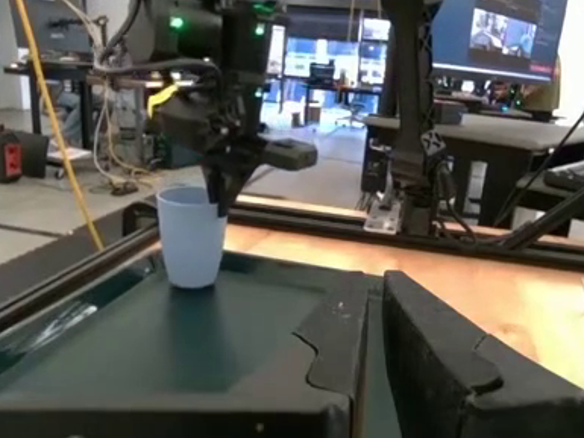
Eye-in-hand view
<question>Next, the distance between the light-blue cup at (191,235) and the spot at pixel (97,341). Measure in cm.</question>
<answer>13.7 cm.</answer>
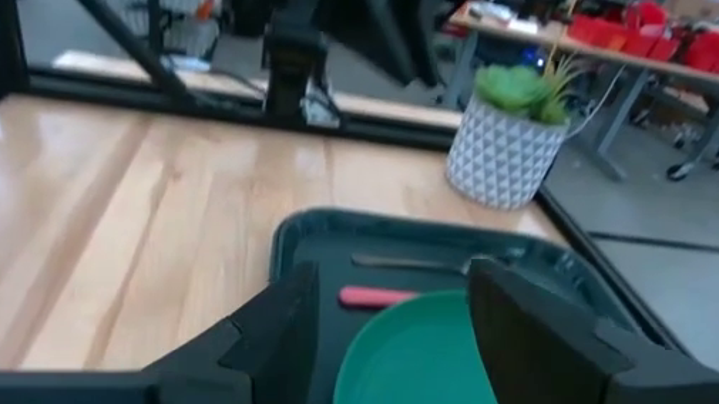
<question>Next, the distance between the silver spoon at (406,266) and the spot at pixel (590,396). Measure in cm.</question>
<answer>41.2 cm.</answer>
